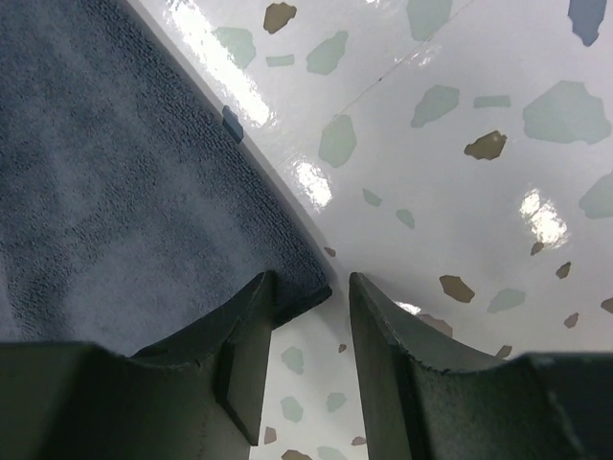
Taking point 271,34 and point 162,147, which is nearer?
point 271,34

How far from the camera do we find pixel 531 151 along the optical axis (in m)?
0.118

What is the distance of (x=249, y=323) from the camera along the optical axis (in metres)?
0.095

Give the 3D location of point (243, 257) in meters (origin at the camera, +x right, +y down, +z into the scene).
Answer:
(-0.030, 0.009, 0.159)

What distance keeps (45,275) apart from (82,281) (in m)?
0.022

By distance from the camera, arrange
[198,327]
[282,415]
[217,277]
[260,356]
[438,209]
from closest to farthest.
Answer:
1. [198,327]
2. [260,356]
3. [438,209]
4. [217,277]
5. [282,415]

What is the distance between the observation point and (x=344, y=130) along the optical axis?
0.133 metres

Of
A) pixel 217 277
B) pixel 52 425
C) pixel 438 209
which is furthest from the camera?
pixel 217 277

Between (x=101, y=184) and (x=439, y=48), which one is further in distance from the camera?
(x=101, y=184)

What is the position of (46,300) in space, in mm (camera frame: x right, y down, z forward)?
(-146, 35, 202)

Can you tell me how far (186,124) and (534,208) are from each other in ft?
0.421

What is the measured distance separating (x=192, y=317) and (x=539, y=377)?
17.3 cm

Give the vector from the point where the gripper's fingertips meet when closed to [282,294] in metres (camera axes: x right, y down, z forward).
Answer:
(-0.012, 0.007, 0.009)

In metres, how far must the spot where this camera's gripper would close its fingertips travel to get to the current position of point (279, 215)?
0.029

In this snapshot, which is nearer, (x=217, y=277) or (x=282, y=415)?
(x=217, y=277)

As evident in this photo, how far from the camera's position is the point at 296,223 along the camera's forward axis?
0.151 m

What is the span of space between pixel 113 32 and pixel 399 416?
0.160 m

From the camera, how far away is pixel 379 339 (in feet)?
0.275

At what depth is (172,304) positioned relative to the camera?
0.607 feet

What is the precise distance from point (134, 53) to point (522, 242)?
15.7cm

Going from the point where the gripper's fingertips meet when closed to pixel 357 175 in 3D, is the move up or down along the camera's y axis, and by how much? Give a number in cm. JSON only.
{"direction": "up", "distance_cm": 4.0}

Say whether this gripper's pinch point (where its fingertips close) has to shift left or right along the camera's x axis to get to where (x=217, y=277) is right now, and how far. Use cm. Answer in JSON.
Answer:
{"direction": "left", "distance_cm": 4.1}

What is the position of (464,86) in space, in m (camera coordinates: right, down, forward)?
(0.047, -0.047, 0.118)

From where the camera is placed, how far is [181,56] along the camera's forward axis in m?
0.143

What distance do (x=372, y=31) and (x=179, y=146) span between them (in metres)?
0.083

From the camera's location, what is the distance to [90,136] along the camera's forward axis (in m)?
0.161

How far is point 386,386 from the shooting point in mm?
76
